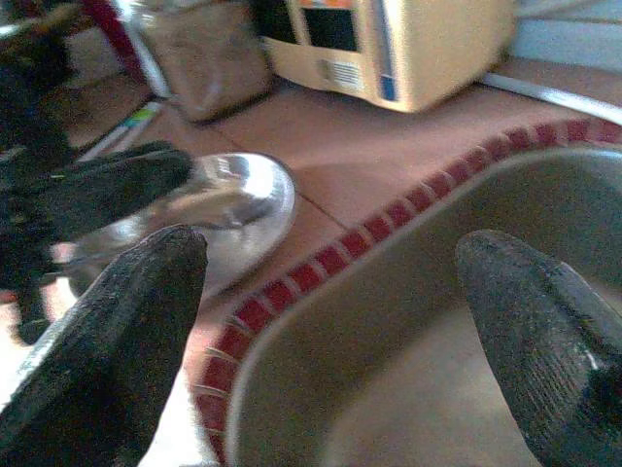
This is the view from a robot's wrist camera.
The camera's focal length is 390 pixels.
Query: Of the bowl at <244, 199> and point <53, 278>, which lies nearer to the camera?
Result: Point <53, 278>.
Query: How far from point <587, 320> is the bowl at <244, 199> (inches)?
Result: Just about 9.9 inches.
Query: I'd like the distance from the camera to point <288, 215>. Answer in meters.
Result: The depth is 0.247 meters.
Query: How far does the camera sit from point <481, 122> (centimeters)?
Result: It's about 31.5 centimeters away.
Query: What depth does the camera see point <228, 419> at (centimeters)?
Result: 19.6 centimeters.
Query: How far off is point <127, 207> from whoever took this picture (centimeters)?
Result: 19.6 centimeters from the camera.
